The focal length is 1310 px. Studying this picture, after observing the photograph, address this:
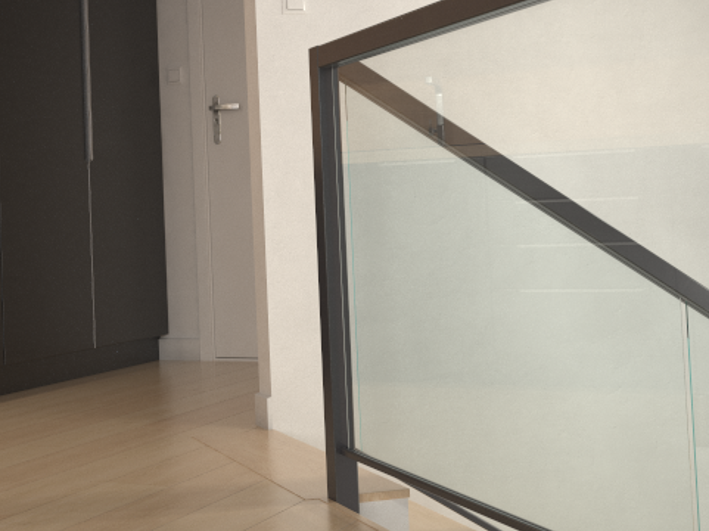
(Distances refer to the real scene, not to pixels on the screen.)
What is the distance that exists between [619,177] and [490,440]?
60 centimetres

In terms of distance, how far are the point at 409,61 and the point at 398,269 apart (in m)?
0.41

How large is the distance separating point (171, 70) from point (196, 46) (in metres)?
0.16

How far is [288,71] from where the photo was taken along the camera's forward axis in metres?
3.89

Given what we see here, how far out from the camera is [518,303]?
2.19 metres

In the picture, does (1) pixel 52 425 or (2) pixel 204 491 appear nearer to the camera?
(2) pixel 204 491

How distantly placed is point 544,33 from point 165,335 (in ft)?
13.2

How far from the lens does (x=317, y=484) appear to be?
3106 millimetres

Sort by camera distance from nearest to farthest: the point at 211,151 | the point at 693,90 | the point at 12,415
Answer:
the point at 693,90
the point at 12,415
the point at 211,151

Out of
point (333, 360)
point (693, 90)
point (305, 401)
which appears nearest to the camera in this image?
point (693, 90)

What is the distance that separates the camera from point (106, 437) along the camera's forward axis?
3826 mm

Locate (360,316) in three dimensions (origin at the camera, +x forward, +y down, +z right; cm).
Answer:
(280, 11, 1)

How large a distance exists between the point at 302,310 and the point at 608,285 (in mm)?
2044

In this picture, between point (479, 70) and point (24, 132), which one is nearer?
point (479, 70)

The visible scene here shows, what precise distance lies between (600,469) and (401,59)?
0.92m

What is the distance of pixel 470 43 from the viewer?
2277mm

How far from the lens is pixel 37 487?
3.13 metres

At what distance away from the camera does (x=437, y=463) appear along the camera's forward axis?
250 cm

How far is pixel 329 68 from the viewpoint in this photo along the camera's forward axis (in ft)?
9.48

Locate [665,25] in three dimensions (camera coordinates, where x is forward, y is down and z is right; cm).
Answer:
(178, -32, 41)

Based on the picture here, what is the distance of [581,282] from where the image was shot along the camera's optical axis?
201cm

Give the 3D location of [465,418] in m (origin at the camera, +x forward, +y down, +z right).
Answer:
(2.39, 0.27, 0.19)

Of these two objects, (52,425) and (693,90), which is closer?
(693,90)
